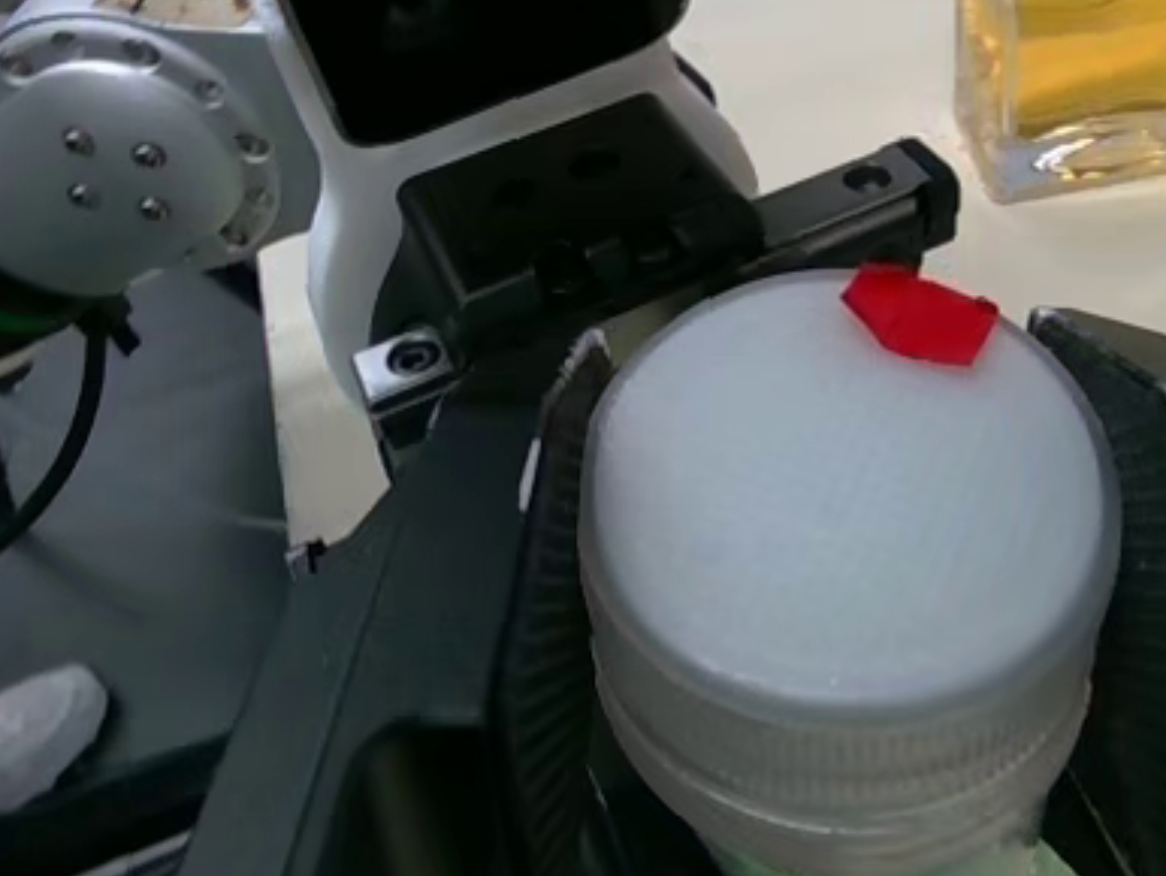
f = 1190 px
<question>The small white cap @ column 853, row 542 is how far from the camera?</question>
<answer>74mm, roughly.</answer>
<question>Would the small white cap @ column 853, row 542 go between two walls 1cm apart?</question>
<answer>no</answer>
